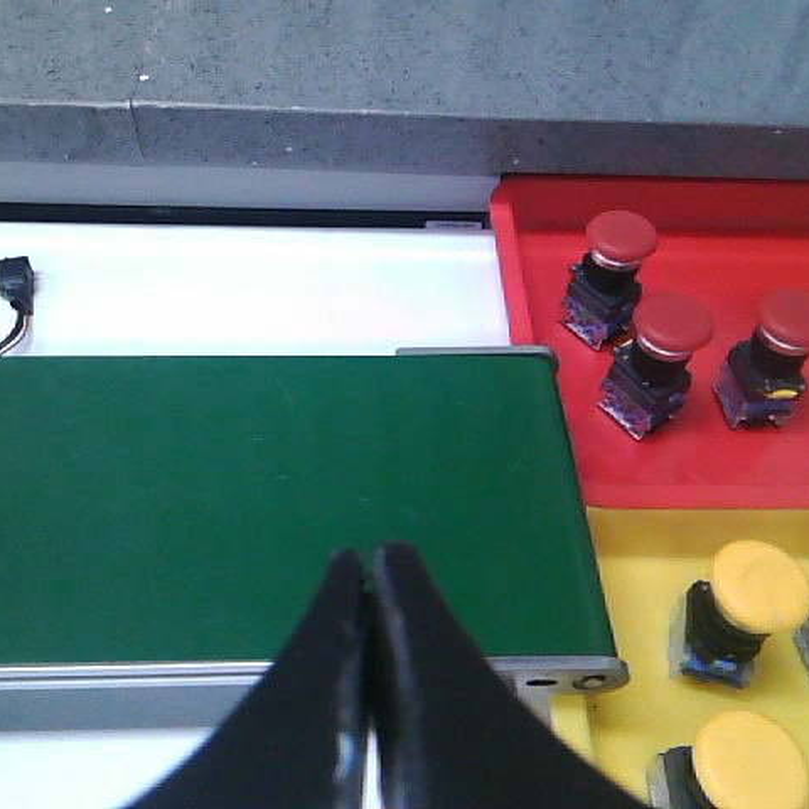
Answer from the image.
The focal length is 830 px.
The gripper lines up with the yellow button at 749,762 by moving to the right.
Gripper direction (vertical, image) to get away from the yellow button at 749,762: up.
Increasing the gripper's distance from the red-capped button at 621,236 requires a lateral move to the left.
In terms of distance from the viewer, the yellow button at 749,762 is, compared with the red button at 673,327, closer.
